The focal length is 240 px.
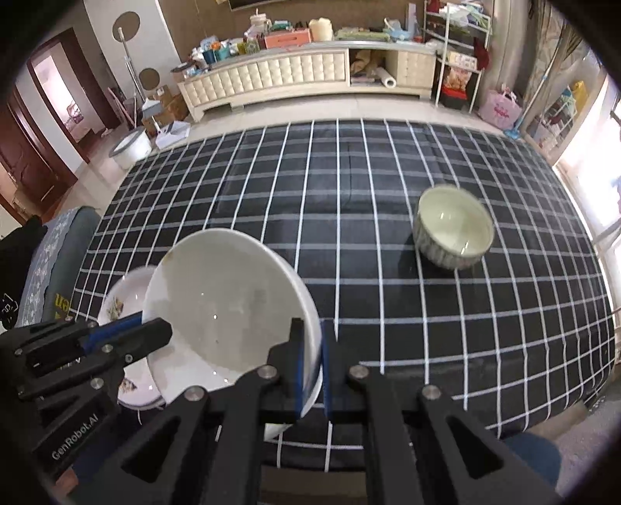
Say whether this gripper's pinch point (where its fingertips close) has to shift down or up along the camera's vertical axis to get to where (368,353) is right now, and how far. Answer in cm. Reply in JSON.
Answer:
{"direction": "down", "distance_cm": 5.9}

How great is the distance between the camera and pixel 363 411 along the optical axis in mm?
64

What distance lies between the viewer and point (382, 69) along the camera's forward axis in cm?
122.8

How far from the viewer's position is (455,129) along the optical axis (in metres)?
0.40

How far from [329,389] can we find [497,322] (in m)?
0.28

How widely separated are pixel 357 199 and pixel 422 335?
0.20 meters

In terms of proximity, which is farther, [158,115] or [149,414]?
[158,115]

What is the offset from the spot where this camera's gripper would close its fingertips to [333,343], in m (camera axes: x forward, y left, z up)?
(-0.036, -0.008, 0.004)

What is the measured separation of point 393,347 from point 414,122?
0.46 meters

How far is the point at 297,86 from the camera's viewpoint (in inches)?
48.72

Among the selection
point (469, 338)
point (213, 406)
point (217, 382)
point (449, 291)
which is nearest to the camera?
point (213, 406)

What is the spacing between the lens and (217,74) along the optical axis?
108.6 cm

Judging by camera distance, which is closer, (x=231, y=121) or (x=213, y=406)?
(x=213, y=406)

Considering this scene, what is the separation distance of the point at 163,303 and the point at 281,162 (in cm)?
33.1

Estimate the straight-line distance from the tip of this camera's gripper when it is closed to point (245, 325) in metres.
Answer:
0.04

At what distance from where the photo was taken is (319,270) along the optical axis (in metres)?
0.28

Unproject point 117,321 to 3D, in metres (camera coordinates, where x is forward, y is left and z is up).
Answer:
(0.104, 0.116, -0.035)

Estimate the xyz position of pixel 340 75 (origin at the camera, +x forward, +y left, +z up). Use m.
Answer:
(1.167, -0.194, 1.217)

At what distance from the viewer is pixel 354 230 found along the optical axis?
0.30 m

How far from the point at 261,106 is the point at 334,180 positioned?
143.8 cm

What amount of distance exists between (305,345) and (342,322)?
163 mm

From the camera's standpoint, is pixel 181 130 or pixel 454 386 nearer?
pixel 454 386

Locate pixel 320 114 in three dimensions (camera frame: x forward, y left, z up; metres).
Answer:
(1.216, -0.059, 0.894)

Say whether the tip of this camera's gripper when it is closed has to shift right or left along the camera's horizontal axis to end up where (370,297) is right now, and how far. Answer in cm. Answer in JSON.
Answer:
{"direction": "right", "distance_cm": 6.7}

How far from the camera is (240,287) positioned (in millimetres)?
140

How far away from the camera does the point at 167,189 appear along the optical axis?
15.87 inches

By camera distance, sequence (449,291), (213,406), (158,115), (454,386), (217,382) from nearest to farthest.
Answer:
(213,406) → (217,382) → (454,386) → (449,291) → (158,115)
